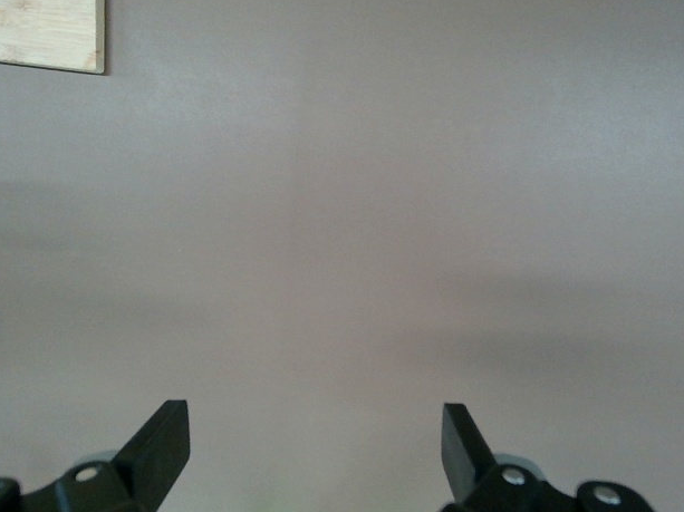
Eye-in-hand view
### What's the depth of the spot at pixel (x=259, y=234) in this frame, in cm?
54.3

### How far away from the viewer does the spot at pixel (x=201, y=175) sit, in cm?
53.1

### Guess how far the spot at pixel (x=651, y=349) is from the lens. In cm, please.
54.8

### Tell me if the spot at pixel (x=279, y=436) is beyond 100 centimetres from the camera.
no

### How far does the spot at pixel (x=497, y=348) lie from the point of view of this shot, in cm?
55.8

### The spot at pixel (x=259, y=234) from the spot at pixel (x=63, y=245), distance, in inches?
10.1

